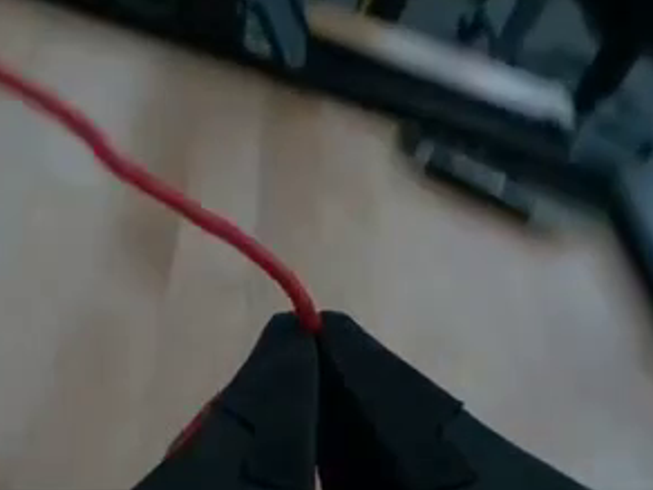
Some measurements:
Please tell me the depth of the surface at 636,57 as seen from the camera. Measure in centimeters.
Its depth is about 259.1 cm.
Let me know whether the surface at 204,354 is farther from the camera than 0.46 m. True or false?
False
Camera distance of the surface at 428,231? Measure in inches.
Depth: 19.8 in.
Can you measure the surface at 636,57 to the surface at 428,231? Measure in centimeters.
I get 239.4 cm.
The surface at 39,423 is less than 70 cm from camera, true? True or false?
True
